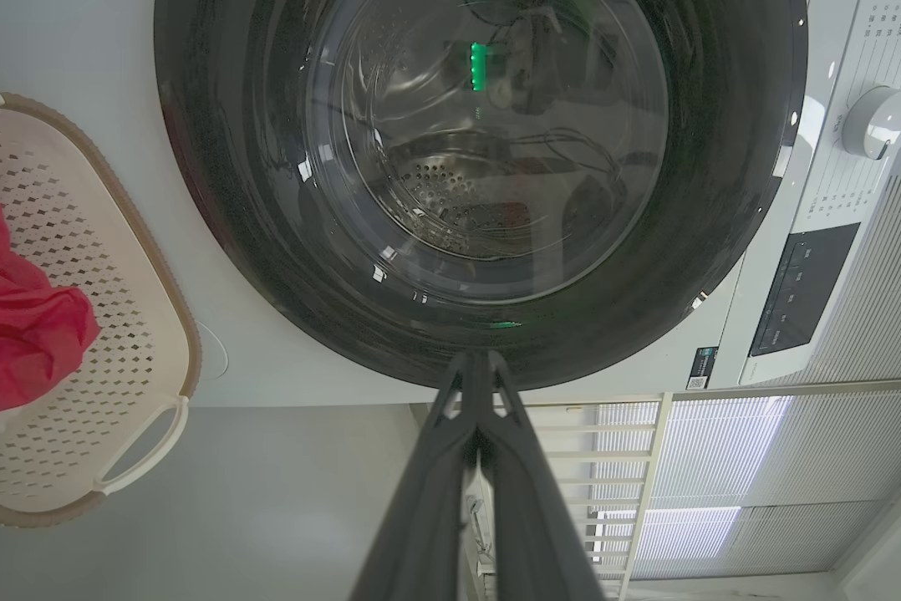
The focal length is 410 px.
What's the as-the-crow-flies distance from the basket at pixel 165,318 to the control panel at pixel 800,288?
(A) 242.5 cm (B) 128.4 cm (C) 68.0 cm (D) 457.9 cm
C
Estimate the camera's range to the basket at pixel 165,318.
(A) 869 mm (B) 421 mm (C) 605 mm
B
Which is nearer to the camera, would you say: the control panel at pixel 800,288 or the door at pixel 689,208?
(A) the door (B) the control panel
A
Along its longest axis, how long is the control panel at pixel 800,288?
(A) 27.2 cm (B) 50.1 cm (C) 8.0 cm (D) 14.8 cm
D
